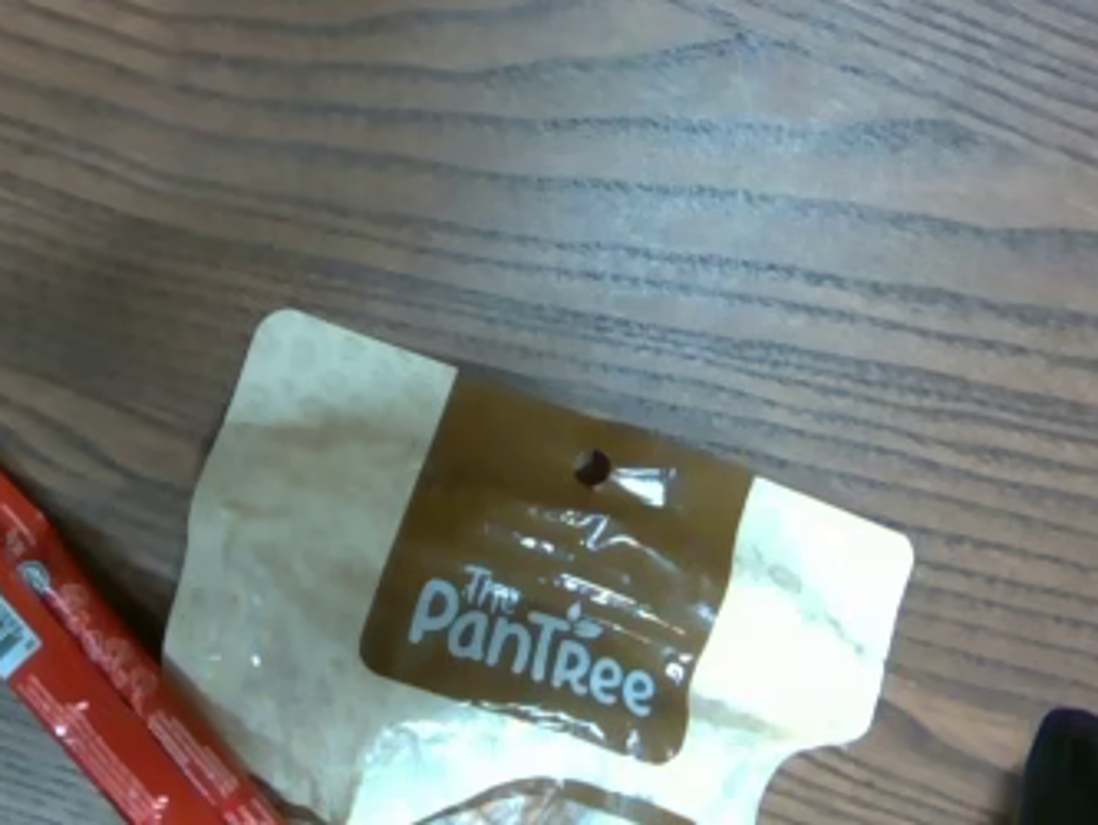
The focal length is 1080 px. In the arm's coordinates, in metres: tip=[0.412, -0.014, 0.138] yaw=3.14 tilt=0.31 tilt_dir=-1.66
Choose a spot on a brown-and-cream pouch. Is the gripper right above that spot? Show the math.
Brown-and-cream pouch: at (522, 625)
Spot straight below the gripper: (412, 465)
Gap right in the image ≈ 0.022 m
Gap up in the image ≈ -0.032 m
Image right, in the arm's axes = (cos(yaw), sin(yaw)) = (cos(3.14), sin(3.14)) = (-1.000, 0.002)
Image up, in the arm's axes = (-sin(yaw), cos(yaw)) = (-0.002, -1.000)
Move = gap right × image right + gap up × image up = 0.022 × (-1.000, 0.002) + (-0.032) × (-0.002, -1.000) = (-0.022, 0.032) m
Target = tip + move = (0.412, -0.014) + (-0.022, 0.032) = (0.390, 0.018) m
Distance to move = √((-0.022)² + 0.032²) = 0.039 m
Lined up (within 0.02 m)? 0.039 ≥ 0.02, so no
